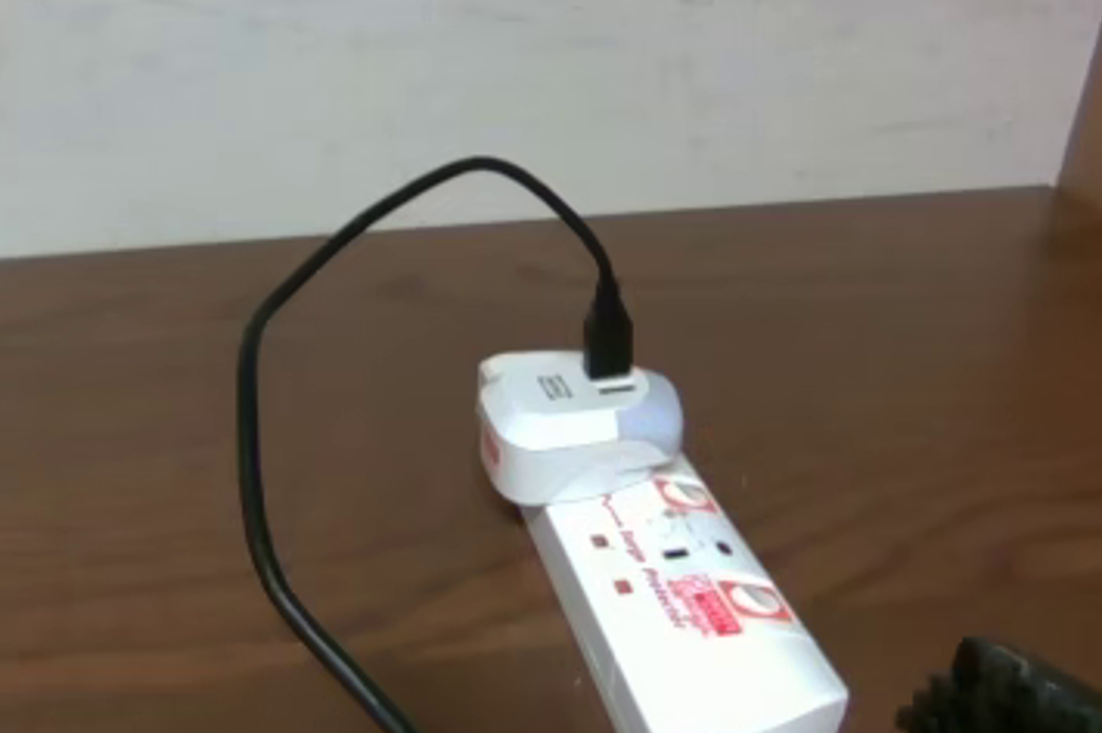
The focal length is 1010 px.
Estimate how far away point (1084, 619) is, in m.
0.335
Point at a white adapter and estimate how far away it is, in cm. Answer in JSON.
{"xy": [578, 430], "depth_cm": 34.3}
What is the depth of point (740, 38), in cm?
60.2
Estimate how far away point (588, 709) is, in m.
0.302
